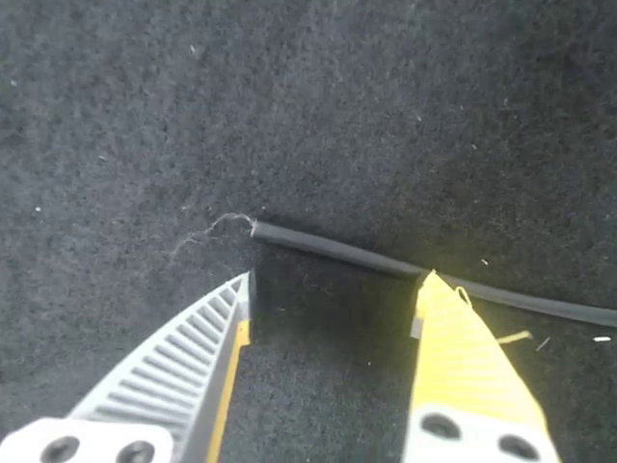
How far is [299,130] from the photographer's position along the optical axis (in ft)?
0.354

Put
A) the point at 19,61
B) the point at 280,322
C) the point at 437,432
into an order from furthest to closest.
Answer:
the point at 280,322
the point at 19,61
the point at 437,432

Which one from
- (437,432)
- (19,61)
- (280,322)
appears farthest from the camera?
(280,322)

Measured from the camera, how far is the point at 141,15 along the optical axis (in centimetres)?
9.9

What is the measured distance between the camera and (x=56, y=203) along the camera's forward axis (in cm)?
11.2

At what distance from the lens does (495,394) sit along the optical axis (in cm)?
8.2

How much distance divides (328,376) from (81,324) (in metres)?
0.072

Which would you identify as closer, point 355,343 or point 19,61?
point 19,61

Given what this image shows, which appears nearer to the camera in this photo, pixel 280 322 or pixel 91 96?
pixel 91 96

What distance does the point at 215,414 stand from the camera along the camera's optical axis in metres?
0.085

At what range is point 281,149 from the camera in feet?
0.358

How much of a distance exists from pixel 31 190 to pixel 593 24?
0.142 m

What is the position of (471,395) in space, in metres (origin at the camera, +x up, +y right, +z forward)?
(-0.032, 0.033, 0.082)

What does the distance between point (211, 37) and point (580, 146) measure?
0.095m

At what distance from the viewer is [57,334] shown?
12.4 centimetres

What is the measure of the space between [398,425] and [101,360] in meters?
0.091

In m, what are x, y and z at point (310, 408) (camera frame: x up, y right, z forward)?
(-0.056, 0.004, 0.134)

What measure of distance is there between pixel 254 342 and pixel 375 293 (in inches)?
1.47

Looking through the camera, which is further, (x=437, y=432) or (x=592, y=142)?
(x=592, y=142)

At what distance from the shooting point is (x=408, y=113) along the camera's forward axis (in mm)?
108

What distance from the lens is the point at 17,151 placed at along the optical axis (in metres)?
0.108

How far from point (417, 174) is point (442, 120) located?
0.014 m

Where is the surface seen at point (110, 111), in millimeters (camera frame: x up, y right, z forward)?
(27, -45, 105)
